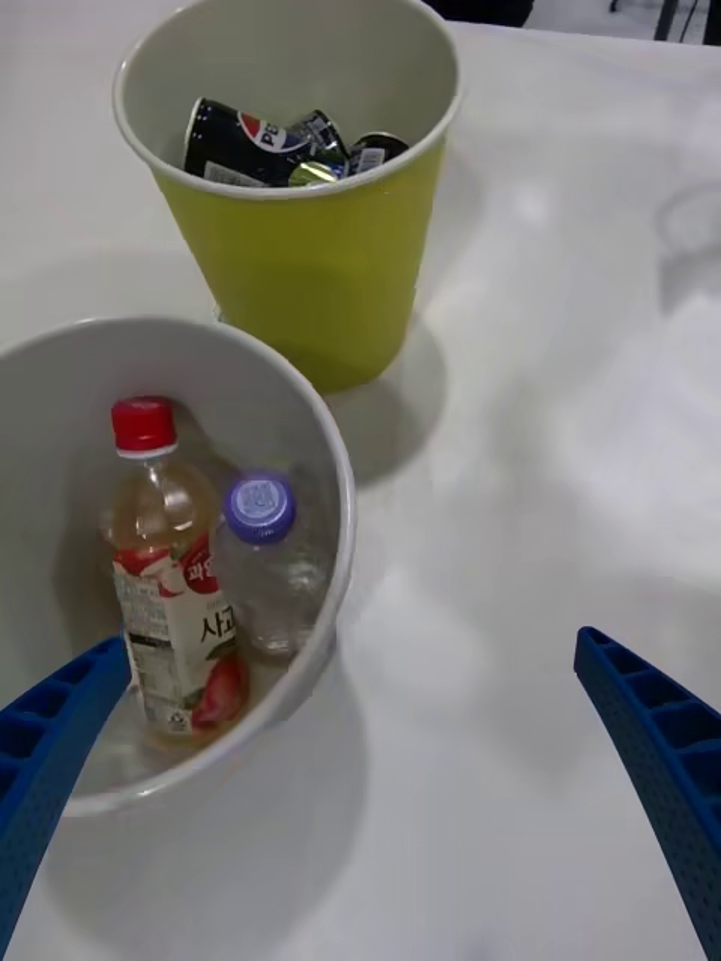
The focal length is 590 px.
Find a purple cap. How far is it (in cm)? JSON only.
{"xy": [262, 505], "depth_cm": 25.7}
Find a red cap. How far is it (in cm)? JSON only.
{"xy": [135, 425], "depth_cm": 29.9}
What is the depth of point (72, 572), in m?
0.360
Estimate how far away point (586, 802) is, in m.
0.383
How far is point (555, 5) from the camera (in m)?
1.748
